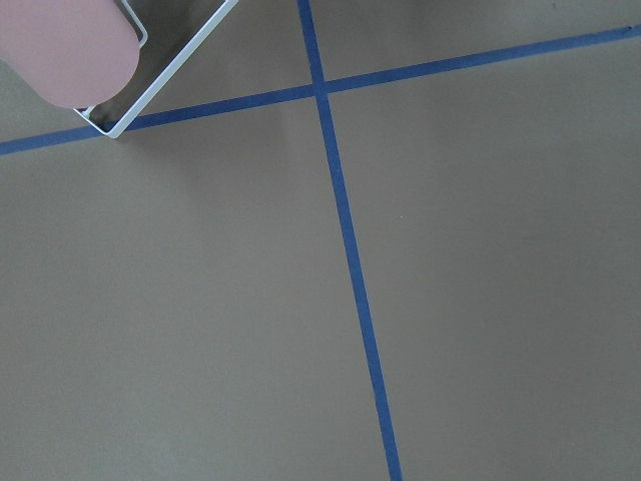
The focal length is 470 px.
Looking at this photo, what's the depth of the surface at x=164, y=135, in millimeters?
375
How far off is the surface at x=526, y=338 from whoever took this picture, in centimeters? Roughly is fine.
38
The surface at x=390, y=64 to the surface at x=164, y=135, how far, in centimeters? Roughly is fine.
19
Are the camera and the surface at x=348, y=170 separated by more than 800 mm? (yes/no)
no
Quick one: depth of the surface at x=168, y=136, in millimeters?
375
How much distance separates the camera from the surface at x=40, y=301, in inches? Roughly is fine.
15
